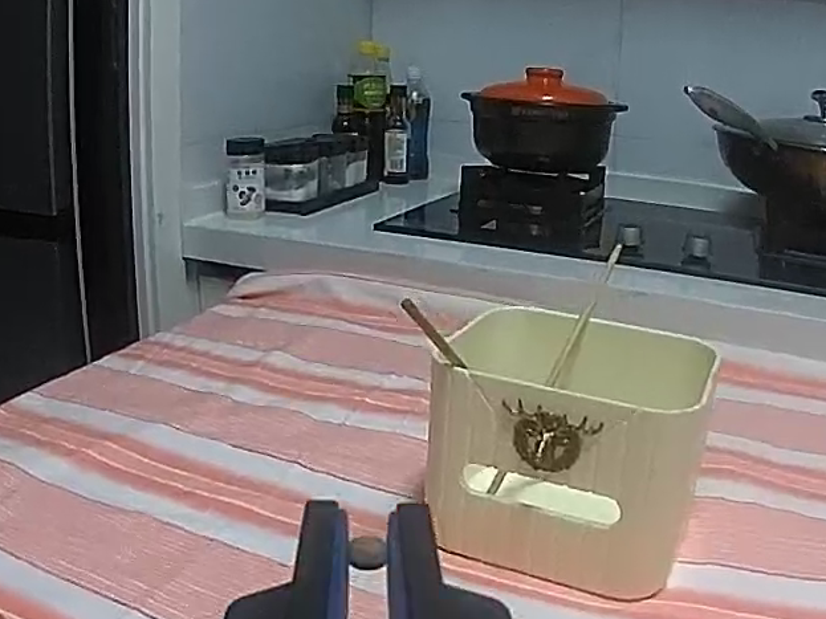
Input: Determine whether the pot at pixel (533,122) is wider than 30 centimeters.
Output: no
Input: Can you tell how far the pot at pixel (533,122) is from the camera, in cm? Roughly is fine. Leave out the unit.
Output: 111
